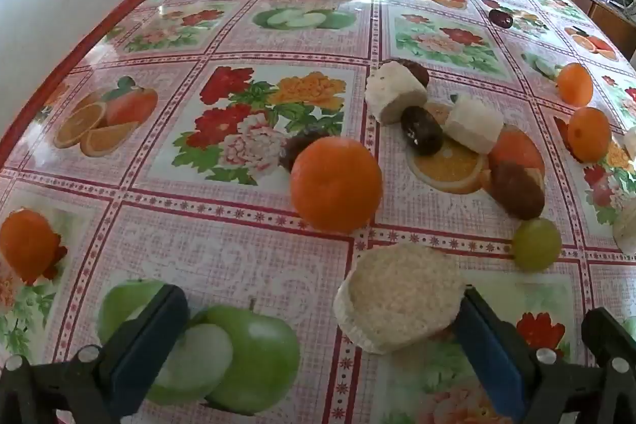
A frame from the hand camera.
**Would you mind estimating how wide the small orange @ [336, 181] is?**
Width-wise, the small orange @ [336, 181] comes in at 0.035 meters.

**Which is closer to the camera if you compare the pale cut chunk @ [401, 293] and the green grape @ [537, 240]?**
Between the pale cut chunk @ [401, 293] and the green grape @ [537, 240], the lens is nearest to the pale cut chunk.

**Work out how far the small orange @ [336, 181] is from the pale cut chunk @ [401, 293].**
The 3D distance between the small orange @ [336, 181] and the pale cut chunk @ [401, 293] comes to 0.046 meters.

